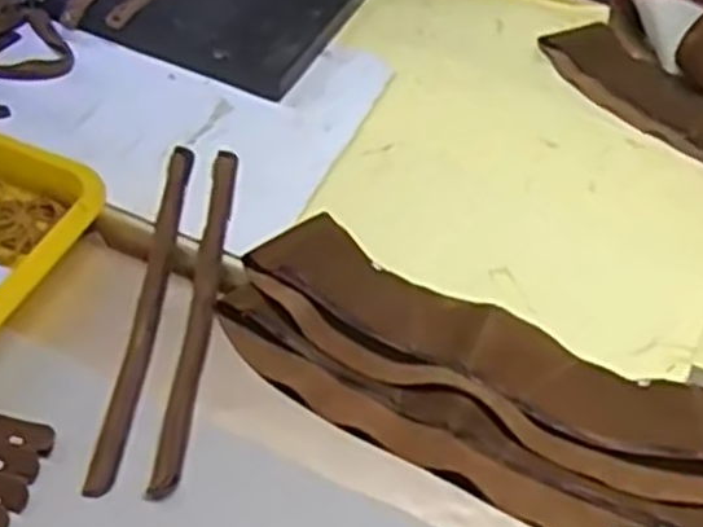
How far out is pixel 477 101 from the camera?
0.878 metres

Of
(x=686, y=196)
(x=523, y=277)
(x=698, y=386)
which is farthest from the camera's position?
(x=686, y=196)

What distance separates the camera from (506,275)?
2.468 ft

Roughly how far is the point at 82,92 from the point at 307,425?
0.370 metres

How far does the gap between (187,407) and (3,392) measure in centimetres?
11.8

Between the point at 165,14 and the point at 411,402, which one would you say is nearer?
the point at 411,402

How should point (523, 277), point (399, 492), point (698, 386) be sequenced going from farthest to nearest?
point (523, 277)
point (698, 386)
point (399, 492)

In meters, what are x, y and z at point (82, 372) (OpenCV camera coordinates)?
(-0.177, 0.071, 0.625)

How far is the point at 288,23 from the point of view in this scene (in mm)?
884

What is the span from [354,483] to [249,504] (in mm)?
67

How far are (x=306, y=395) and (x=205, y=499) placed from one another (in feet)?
0.343

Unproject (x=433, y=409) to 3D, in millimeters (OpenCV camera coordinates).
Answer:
(53, 96, 641)

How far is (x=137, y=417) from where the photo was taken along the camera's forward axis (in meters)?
0.613

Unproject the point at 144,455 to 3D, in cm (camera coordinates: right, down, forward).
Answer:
(-12.9, 11.9, 59.3)

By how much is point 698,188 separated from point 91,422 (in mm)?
540

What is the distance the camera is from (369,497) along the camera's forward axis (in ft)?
1.934

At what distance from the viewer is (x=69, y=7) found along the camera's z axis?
855mm

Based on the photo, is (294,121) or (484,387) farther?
(294,121)

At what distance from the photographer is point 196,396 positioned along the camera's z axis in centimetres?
63.2

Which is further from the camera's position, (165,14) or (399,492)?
(165,14)

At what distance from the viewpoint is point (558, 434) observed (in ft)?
2.078

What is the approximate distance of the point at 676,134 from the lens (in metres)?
0.887

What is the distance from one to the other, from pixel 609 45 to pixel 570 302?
341mm
